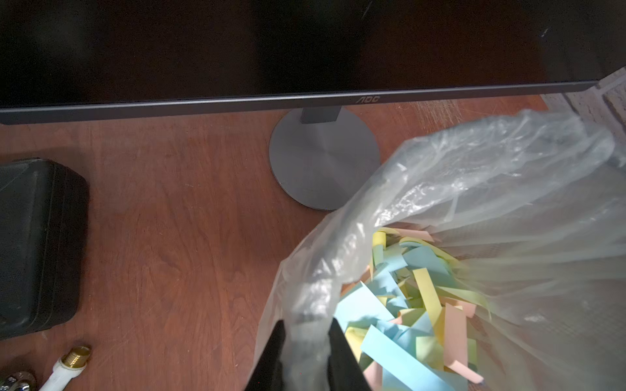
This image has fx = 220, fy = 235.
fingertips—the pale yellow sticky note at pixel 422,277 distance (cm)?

About 13.5cm

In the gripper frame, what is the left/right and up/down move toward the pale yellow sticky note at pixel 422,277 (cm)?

Right by 9.7cm; down by 5.4cm

